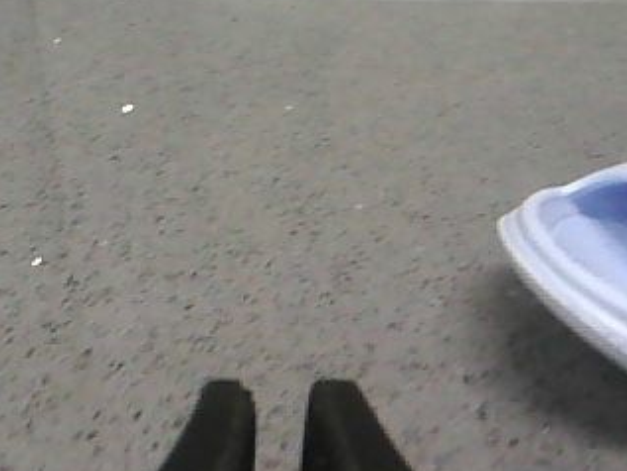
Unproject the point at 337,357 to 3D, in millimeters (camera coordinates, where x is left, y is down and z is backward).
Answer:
(-7, 34, -276)

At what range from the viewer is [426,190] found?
36.9 centimetres

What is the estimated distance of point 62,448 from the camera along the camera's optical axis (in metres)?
0.24

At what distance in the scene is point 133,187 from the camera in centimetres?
36.4

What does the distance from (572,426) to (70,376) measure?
0.13 m

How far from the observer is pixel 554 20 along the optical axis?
571mm

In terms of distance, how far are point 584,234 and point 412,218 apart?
92mm

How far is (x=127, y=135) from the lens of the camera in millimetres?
406

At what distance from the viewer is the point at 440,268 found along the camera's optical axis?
320mm

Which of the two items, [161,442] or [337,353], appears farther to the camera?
[337,353]

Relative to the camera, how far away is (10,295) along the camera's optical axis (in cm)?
29.7

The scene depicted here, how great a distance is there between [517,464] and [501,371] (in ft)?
0.12

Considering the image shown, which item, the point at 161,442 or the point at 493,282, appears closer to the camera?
the point at 161,442

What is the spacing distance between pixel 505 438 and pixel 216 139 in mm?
201

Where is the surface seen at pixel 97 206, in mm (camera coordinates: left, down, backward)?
(78, -10, -349)

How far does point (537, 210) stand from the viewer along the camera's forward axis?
267 mm

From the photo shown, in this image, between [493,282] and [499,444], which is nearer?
[499,444]

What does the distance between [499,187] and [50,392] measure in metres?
0.19

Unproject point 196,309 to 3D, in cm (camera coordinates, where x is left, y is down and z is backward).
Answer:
(3.5, 2.2, -29.3)

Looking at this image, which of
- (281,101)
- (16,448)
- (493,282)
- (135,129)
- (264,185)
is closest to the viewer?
(16,448)

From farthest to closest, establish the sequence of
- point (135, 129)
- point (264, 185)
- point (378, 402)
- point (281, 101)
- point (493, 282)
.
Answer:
point (281, 101) → point (135, 129) → point (264, 185) → point (493, 282) → point (378, 402)

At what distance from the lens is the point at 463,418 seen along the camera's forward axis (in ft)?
0.84

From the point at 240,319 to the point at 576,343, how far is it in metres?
0.10
